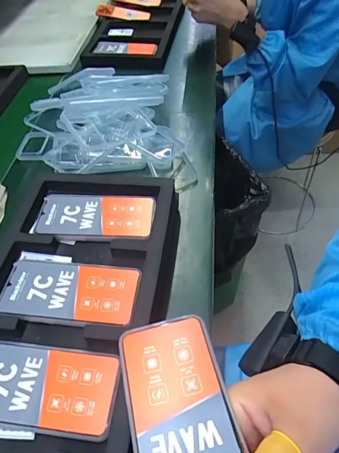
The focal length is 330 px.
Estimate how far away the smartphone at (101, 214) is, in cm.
47.3
